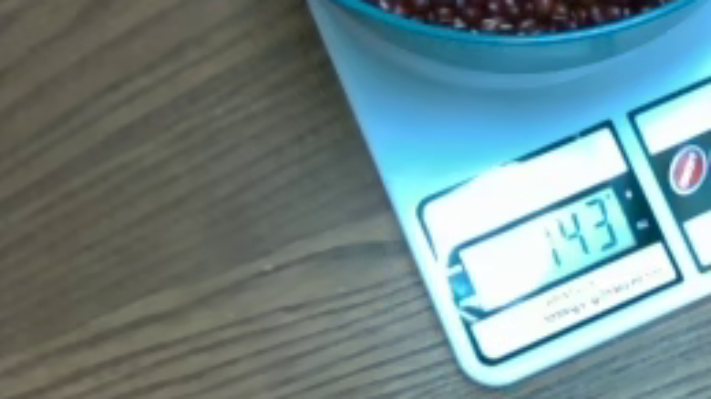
Q: Looking at this photo, what's the depth of the surface at 466,211?
A: Estimated at 27.8 centimeters.
Q: What is the depth value of the surface at 291,211?
A: Close to 30.9 centimeters.
Q: The surface at 198,118 vs the surface at 657,373, which is nearer the lens?
A: It looks like the surface at 657,373 is nearer.
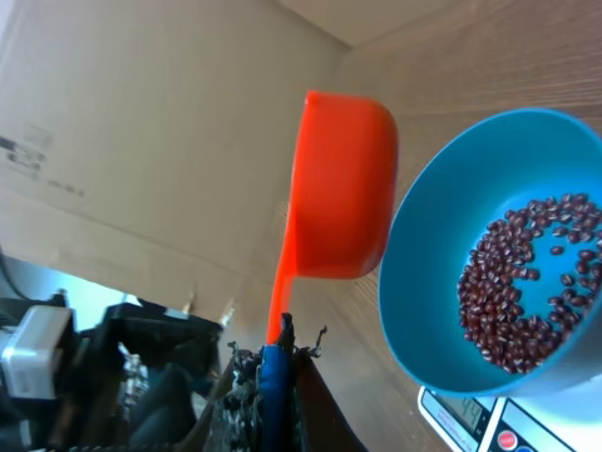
Q: Looking at this photo, what's the depth of the surface at 210,142?
A: Estimated at 94.8 centimeters.
Q: What is the depth value of the surface at 578,362?
A: Close to 18.1 centimeters.
Q: The surface at 95,59 vs the surface at 121,256, which is nearer the lens?
A: It looks like the surface at 95,59 is nearer.
